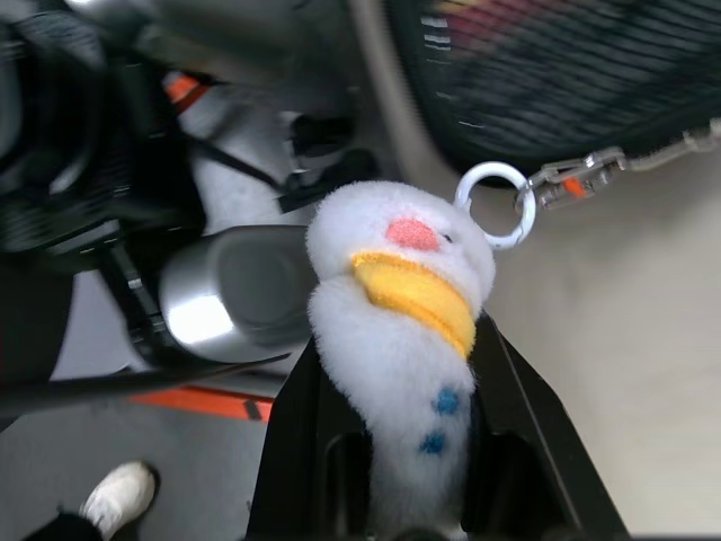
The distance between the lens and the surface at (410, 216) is 7.3 centimeters.
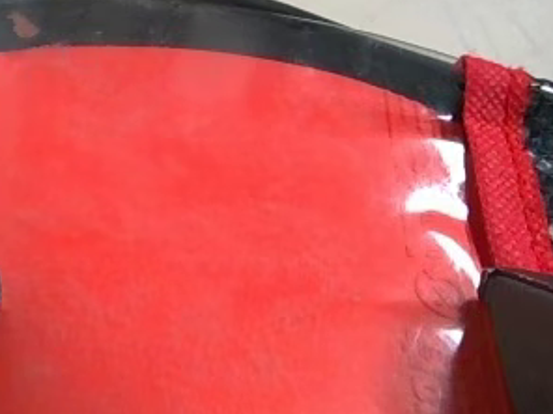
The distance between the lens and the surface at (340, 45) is 14.2 centimeters.
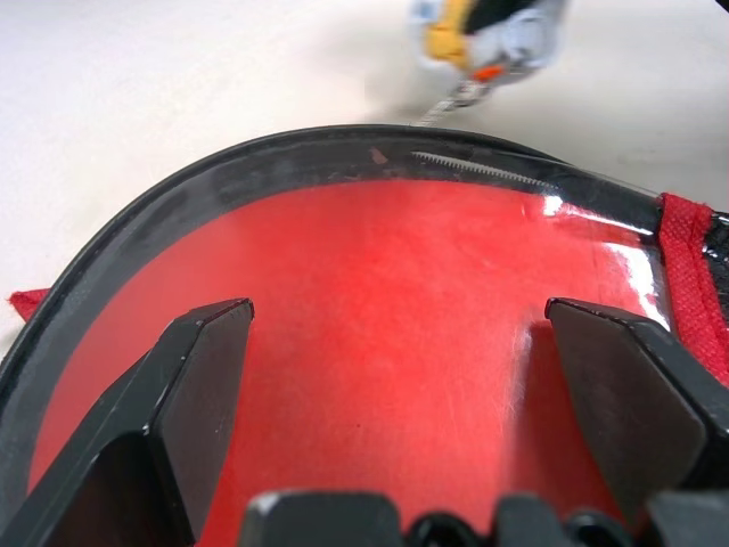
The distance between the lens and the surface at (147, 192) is 13.5 centimeters.
